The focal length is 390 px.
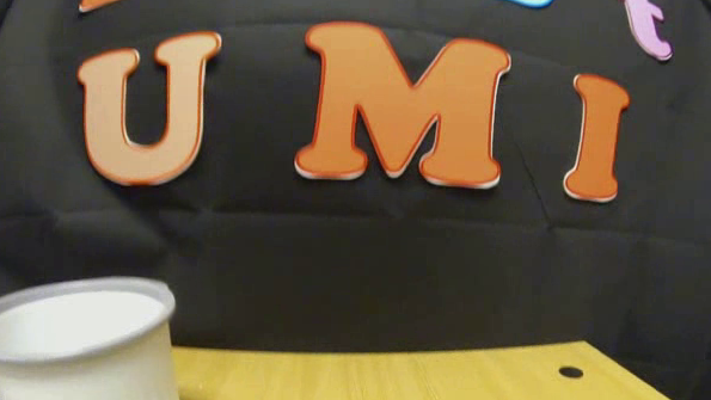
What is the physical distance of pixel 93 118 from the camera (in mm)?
528

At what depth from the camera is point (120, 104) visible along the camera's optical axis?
0.535 meters

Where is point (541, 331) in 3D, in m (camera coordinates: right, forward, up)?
(0.367, 0.641, -0.277)

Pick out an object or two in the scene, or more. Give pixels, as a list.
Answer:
- white ribbed plastic garbage bin (84, 386)

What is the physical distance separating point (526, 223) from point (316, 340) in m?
0.432

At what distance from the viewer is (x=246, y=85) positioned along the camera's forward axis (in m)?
0.558

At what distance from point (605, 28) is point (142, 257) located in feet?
3.528

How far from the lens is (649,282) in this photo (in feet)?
2.138

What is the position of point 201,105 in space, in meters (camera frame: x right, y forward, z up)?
(-0.236, 0.550, 0.176)

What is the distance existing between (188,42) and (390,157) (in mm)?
401

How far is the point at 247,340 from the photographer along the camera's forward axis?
1.894 ft

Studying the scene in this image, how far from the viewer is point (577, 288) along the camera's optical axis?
64.5 centimetres

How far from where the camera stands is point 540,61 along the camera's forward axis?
0.630m

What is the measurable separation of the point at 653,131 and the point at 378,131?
64.4 centimetres

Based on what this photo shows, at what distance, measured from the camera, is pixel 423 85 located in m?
0.584
